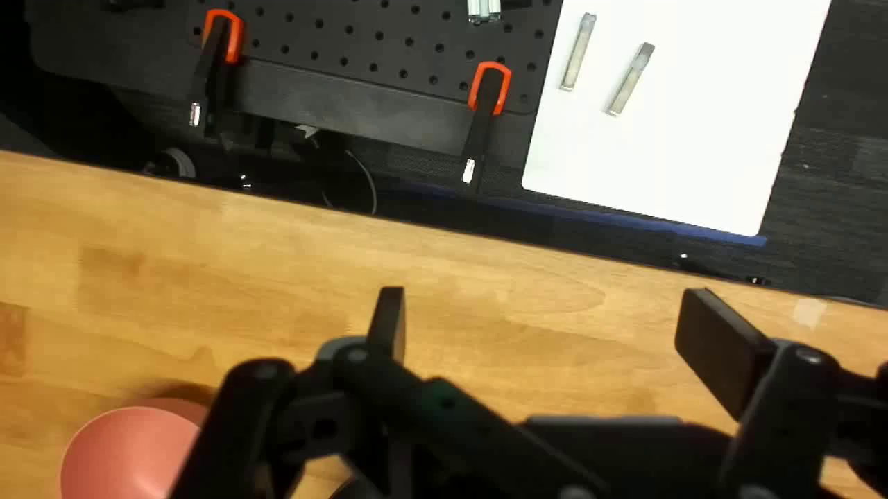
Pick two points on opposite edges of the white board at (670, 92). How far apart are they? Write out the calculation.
Real span ≈ 20.7 cm
Edges: (548, 65), (792, 120)
Span in the image = √((792 − 548)² + (120 − 65)²) = 250 px
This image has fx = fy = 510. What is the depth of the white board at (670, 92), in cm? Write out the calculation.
Depth = focal length × real span ÷ span in the image = 510 × 20.7 ÷ 250 = 42.2 cm
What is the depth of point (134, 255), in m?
0.493
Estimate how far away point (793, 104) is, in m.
0.422
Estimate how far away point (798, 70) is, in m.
0.417
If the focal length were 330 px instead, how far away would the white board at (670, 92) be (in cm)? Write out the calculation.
Depth = focal length × real span ÷ span in the image = 330 × 20.7 ÷ 250 = 27.3 cm
